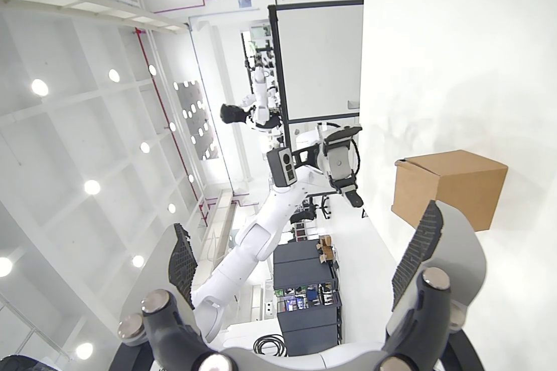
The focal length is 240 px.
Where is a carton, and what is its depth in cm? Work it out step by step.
Position in the image: (451, 191)
Edge pixels: (395, 186), (500, 192)
Span in the image = √((500 − 395)² + (192 − 186)²) = 105 px
Actual span ≈ 11.7 cm
Depth = focal length × actual span / span in the image = 240 × 11.7 / 105 = 26.7 cm
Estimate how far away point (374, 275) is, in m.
2.557
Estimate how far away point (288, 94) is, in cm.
83.9
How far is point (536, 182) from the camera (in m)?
0.218
